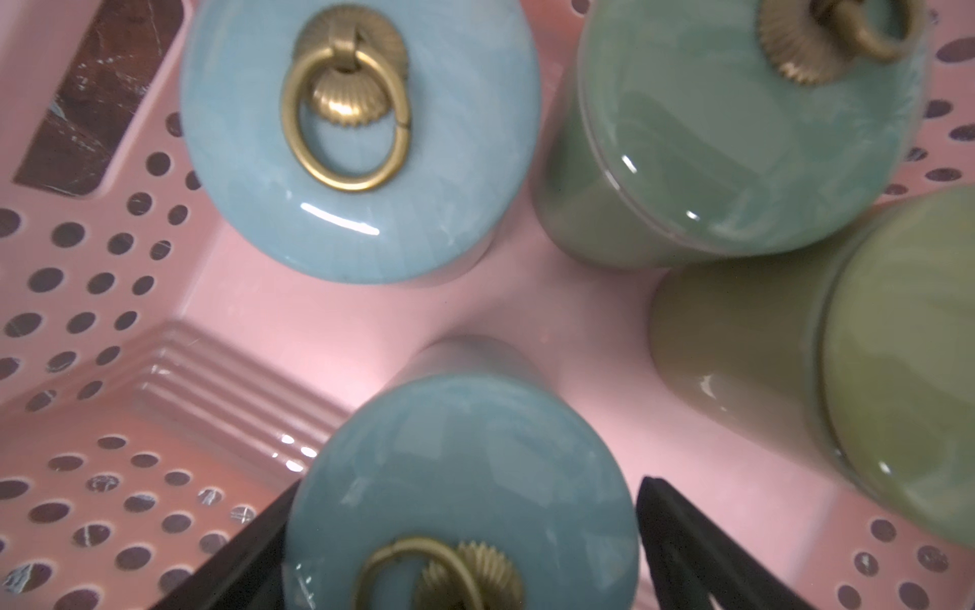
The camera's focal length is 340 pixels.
The horizontal direction the green canister at (733, 123) must move in the image to reach the light blue tea canister at (360, 115) is left.
the on-screen vertical direction for getting the pink basket at (184, 412) to the green canister at (733, 123) is up
Vertical direction in the photo, the pink basket at (184, 412) to the light blue tea canister at (360, 115): up.
